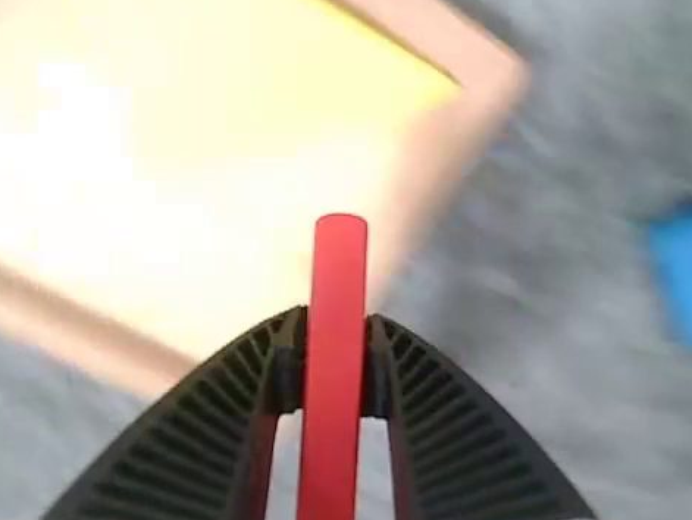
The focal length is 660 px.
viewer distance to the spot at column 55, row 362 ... 18.9 cm
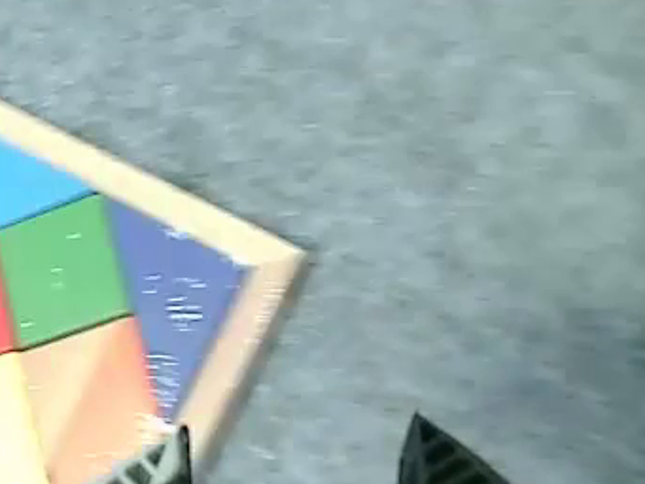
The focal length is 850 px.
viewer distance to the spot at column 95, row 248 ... 22.8 cm
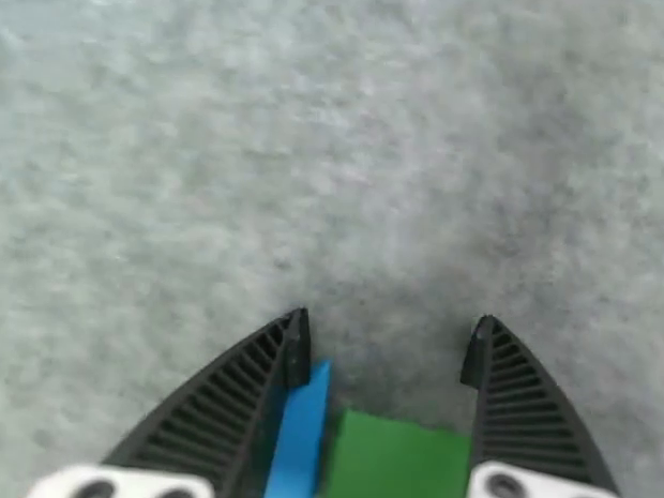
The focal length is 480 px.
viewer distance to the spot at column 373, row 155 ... 12.6 cm
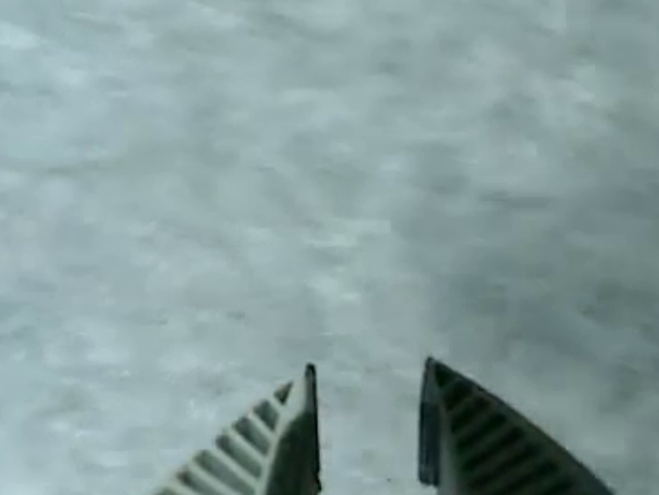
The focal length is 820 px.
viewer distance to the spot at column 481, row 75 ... 17.2 cm
